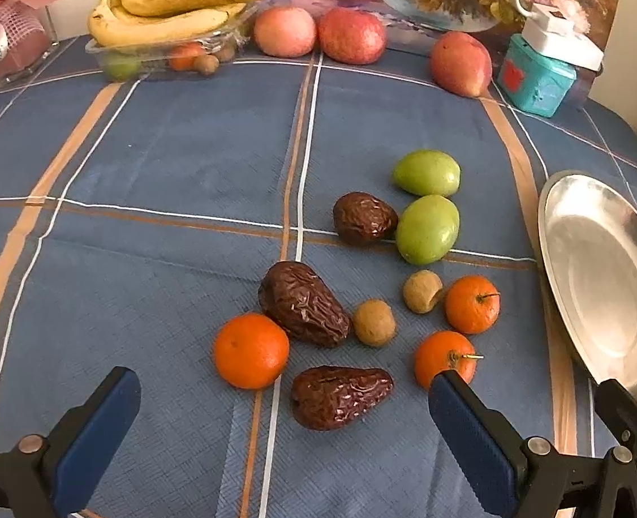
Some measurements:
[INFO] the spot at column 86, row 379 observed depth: 17 cm
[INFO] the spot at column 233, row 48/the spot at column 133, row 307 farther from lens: The spot at column 233, row 48
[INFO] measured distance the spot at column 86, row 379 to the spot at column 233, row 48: 34 cm
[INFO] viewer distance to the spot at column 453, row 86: 33 cm
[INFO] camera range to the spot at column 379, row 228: 22 cm
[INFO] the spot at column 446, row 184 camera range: 24 cm
